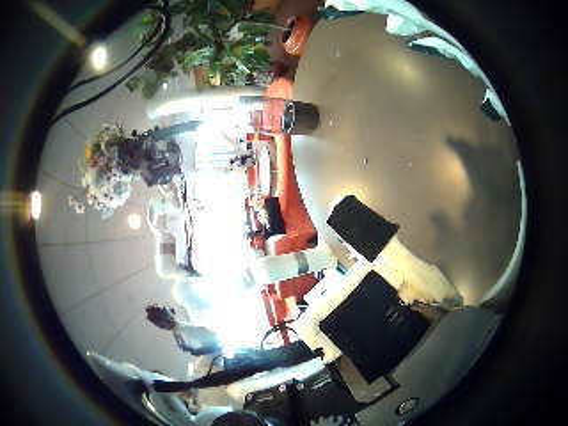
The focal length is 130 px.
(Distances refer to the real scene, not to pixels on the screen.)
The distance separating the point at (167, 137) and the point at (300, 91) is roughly 52 cm.
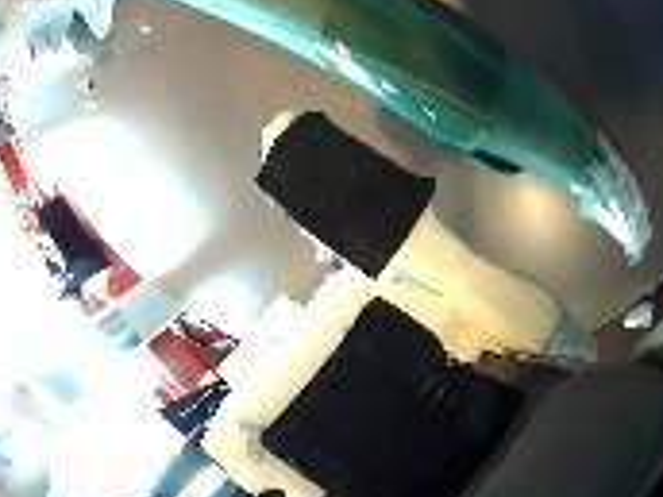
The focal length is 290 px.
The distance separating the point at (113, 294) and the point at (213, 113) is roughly 158 cm.
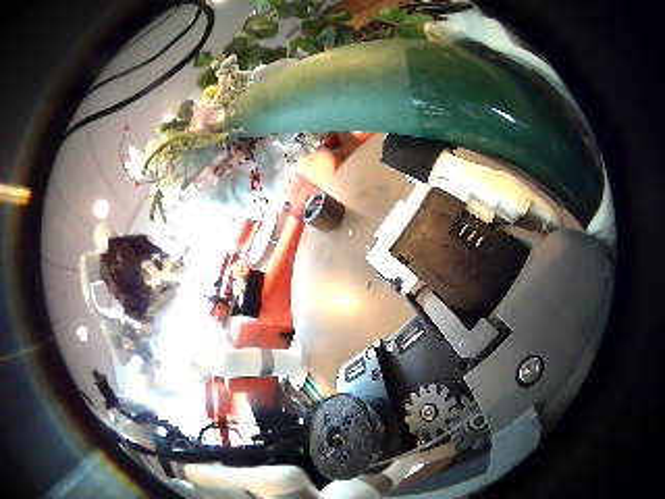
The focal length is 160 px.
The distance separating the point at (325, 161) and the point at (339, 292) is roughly 182 cm.
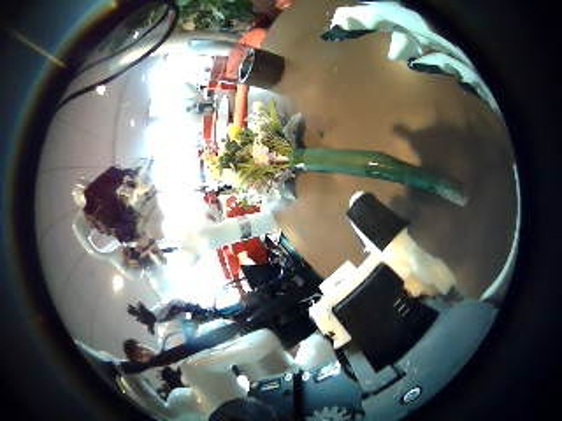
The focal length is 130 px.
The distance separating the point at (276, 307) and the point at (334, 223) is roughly 31 cm.
